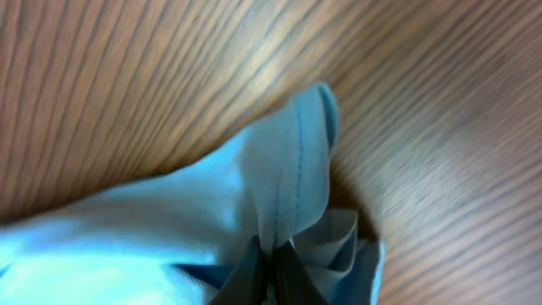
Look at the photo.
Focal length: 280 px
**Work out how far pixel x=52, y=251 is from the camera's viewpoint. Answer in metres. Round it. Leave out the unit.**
0.22

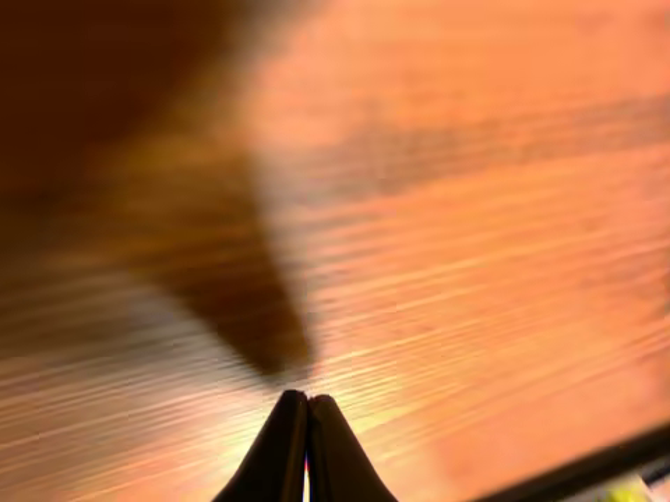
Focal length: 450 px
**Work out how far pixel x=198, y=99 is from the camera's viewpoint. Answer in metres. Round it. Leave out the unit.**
0.05

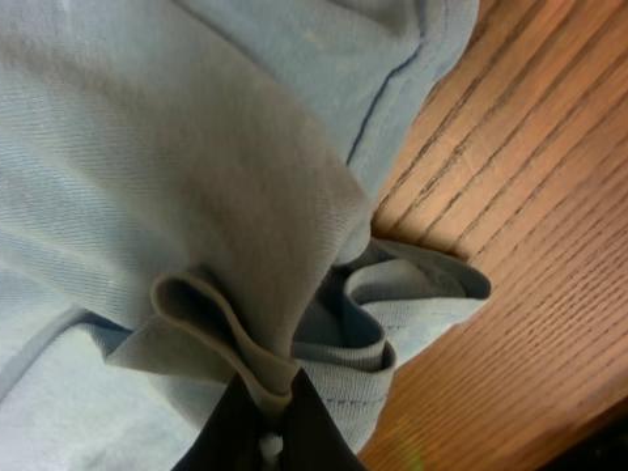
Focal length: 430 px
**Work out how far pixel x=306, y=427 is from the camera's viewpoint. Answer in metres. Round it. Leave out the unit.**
0.07

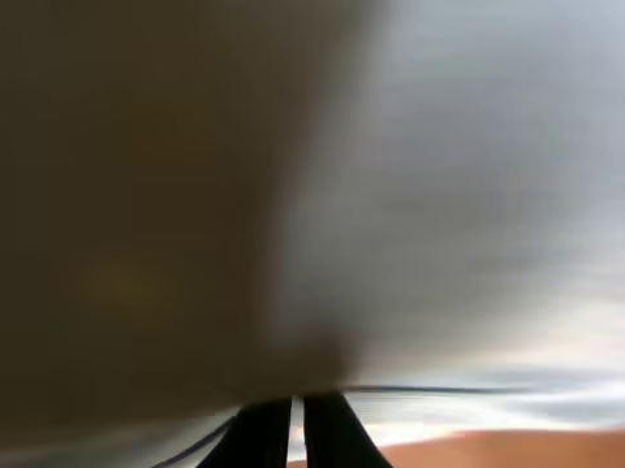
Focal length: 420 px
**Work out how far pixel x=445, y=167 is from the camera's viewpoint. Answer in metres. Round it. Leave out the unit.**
0.07

